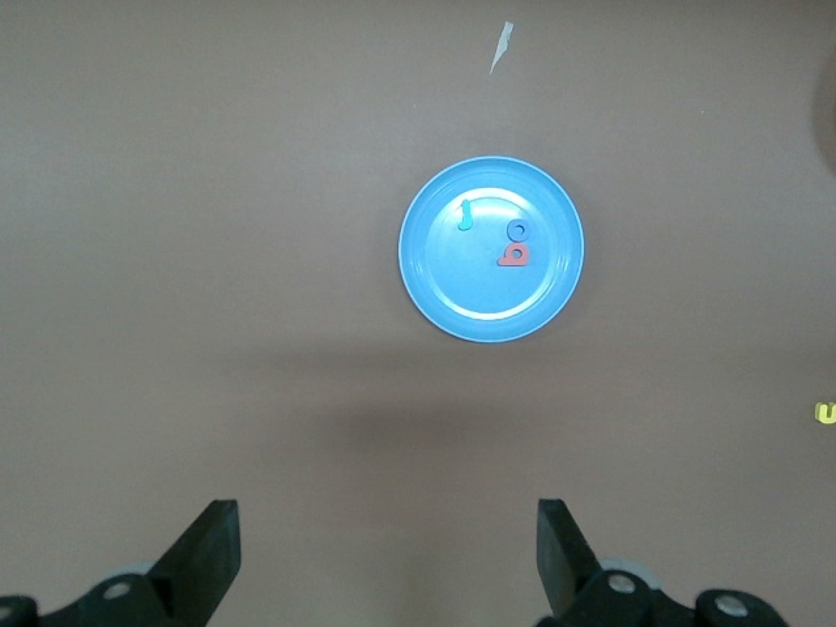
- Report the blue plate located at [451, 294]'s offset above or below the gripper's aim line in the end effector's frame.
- 2.1 inches up.
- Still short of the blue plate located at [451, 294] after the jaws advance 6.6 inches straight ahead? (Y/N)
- Y.
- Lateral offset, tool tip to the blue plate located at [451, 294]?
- 1.6 inches right.
